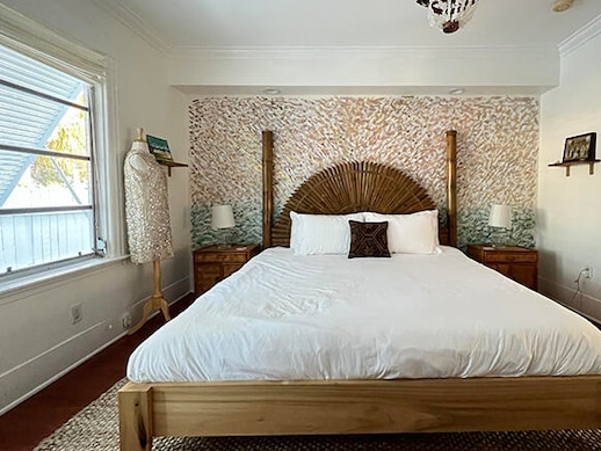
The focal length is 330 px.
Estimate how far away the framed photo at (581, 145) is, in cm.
308.8
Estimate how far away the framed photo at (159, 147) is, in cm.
312.3
